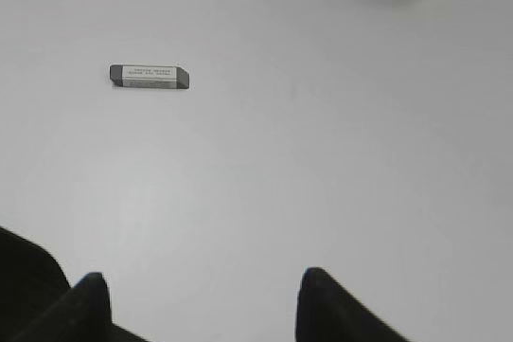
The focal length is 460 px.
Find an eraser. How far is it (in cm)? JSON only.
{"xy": [132, 76], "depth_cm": 37.5}
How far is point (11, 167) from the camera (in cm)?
34.8
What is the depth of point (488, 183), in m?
0.369
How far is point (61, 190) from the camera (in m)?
0.343
